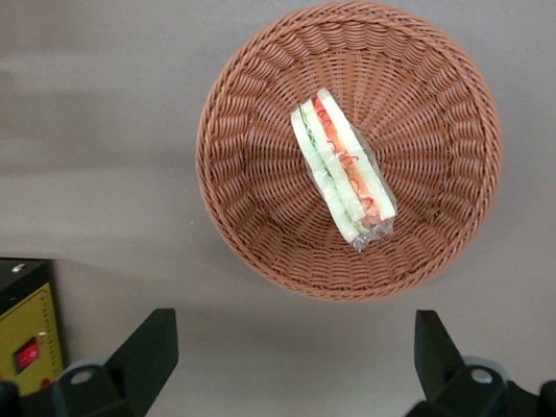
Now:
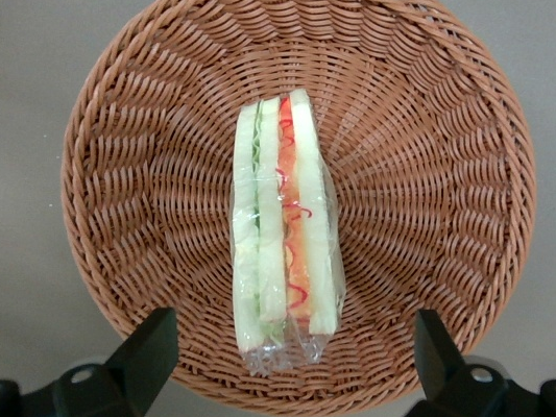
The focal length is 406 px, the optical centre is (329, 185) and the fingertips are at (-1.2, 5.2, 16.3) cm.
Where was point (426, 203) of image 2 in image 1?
[427, 129]
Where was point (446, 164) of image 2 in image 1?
[432, 99]
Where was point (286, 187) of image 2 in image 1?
[337, 148]
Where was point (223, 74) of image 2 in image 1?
[270, 98]
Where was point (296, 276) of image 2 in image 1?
[363, 193]
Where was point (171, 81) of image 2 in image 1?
[241, 115]
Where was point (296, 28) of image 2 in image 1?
[304, 52]
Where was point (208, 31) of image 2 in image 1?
[254, 76]
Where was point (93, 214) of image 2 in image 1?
[227, 212]
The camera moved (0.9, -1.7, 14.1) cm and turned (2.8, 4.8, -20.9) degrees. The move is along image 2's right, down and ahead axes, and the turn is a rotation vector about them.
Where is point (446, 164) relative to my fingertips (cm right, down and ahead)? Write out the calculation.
In image 1: (432, 99)
Lens distortion: small
Corrected for the turn = (432, 99) rotated by (-2.8, -4.8, 20.9) degrees = (416, 156)
Parallax in x = 416 - 446 = -30 px
Pixels from centre = 416 - 329 = 87 px
Depth = (focal length × move right - pixels from centre × move ahead) / parallax = (406 × 0.9 - 87 × 14.1) / (-30) = (365.4 - 1226.7) / (-30) = -861.3 / (-30) = 28.7 cm
Right of the camera = (x - centre x) × depth / focal length = (446 - 329) × 28.7 / 406 = 8.3 cm
Down from the camera = (y - centre y) × depth / focal length = (164 - 185) × 28.7 / 406 = -1.5 cm
From the fingertips = (right, down, depth) - fingertips = (8.3, -1.5, 28.7) - (-1.2, 5.2, 16.3) = (9.5, -6.7, 12.4) cm
Would the fingertips close on that exact spot? no
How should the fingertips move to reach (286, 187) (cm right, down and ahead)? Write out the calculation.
In image 1: (337, 148)
Lens distortion: small
Corrected for the turn = (337, 148) rotated by (-2.8, -4.8, 20.9) degrees = (313, 167)
Parallax in x = 313 - 286 = 27 px
Pixels from centre = 313 - 329 = -16 px
Depth = (focal length × move right - pixels from centre × move ahead) / parallax = (406 × 0.9 - (-16) × 14.1) / 27 = (365.4 - (-225.6)) / 27 = 591 / 27 = 21.9 cm
Right of the camera = (x - centre x) × depth / focal length = (286 - 329) × 21.9 / 406 = -2.3 cm
Down from the camera = (y - centre y) × depth / focal length = (187 - 185) × 21.9 / 406 = 0.1 cm
From the fingertips = (right, down, depth) - fingertips = (-2.3, 0.1, 21.9) - (-1.2, 5.2, 16.3) = (-1.1, -5.1, 5.6) cm
Would the fingertips close on that exact spot? no
